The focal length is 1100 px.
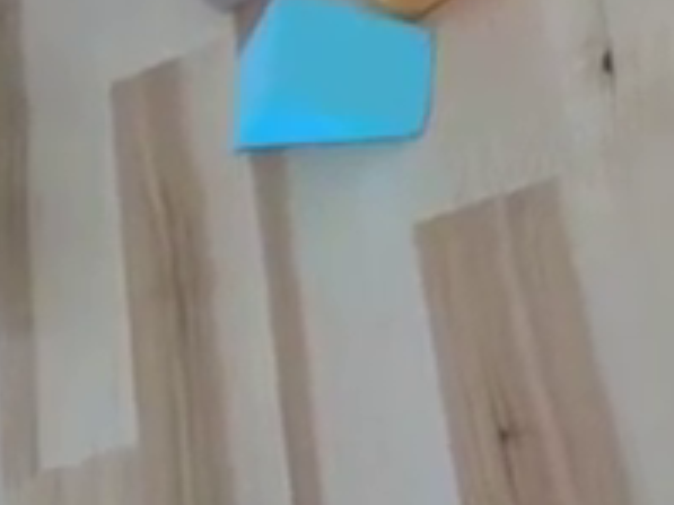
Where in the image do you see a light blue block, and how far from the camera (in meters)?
[333,76], 0.285 meters

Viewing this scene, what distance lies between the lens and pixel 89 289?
32.2cm

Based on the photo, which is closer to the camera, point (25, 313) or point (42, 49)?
point (25, 313)

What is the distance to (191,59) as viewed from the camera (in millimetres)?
331

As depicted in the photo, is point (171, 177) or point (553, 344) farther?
point (171, 177)

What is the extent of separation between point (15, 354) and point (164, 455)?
0.063m

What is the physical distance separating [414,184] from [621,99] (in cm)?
5.6

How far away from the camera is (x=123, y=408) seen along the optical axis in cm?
30.4

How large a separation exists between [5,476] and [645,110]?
0.201 metres

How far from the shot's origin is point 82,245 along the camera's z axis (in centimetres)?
32.9

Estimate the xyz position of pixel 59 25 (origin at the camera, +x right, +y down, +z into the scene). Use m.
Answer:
(-0.084, -0.069, 0.360)

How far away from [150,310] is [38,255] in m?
0.046

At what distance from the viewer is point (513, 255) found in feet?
0.867

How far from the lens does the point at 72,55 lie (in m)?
0.354

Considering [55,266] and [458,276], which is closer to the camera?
[458,276]

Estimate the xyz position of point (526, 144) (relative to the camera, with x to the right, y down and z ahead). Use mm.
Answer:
(47, -26, 272)

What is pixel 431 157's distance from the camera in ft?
0.930

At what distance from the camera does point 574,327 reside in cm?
25.1
